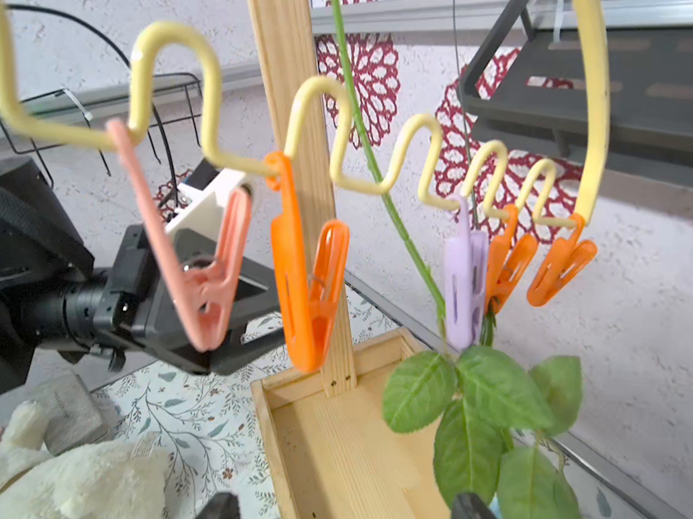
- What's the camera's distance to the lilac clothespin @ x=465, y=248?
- ~206 mm.
